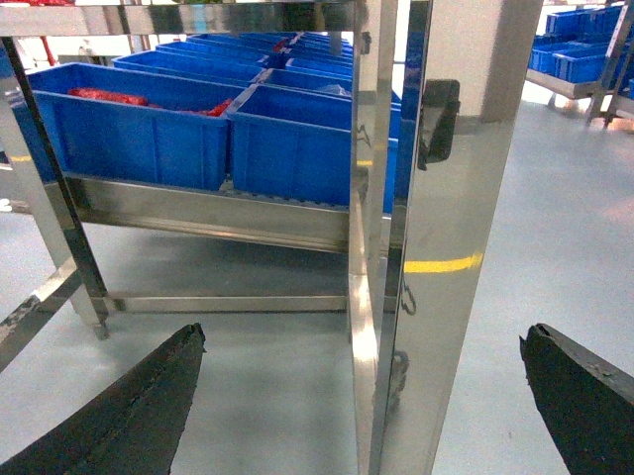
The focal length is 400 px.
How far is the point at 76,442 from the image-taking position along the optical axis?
0.211 feet

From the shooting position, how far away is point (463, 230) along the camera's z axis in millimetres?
181

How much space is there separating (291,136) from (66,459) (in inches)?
31.96

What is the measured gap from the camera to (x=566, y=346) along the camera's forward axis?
0.282 ft

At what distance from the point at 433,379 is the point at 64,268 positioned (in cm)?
80.2

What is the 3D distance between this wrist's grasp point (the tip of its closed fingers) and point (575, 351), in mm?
48

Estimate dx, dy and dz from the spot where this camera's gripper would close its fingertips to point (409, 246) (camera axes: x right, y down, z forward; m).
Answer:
(0.031, -0.023, 0.084)

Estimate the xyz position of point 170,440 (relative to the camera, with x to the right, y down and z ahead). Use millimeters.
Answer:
(-34, 43, 87)

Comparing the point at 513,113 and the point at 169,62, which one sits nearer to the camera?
the point at 513,113

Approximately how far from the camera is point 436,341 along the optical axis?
0.217 m

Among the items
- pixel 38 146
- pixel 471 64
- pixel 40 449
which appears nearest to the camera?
pixel 40 449

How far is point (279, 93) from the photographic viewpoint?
1105 mm

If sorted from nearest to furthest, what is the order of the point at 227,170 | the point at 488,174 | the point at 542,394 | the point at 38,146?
the point at 542,394 → the point at 488,174 → the point at 38,146 → the point at 227,170

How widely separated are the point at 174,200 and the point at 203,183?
7.6 cm

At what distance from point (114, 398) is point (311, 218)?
2.625 ft

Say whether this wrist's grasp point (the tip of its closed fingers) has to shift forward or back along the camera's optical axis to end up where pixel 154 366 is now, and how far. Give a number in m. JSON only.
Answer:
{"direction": "back", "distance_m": 0.018}

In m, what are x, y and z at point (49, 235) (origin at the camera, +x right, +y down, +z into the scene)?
(-0.568, -0.023, 0.816)

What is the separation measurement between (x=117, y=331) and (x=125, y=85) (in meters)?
0.658

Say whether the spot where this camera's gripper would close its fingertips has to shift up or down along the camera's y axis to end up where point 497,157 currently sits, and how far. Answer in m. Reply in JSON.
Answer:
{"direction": "up", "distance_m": 0.059}

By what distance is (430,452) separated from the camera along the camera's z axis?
0.954ft

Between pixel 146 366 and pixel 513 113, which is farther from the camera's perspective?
pixel 513 113

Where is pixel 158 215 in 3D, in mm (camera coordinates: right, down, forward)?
(-359, -67, 859)

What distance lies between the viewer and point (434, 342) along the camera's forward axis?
21.7 centimetres

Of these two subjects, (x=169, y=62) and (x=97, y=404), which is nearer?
(x=97, y=404)

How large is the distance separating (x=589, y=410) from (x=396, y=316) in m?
0.131

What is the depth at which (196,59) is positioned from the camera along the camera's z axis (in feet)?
4.768

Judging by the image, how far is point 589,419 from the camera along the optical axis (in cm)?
7.7
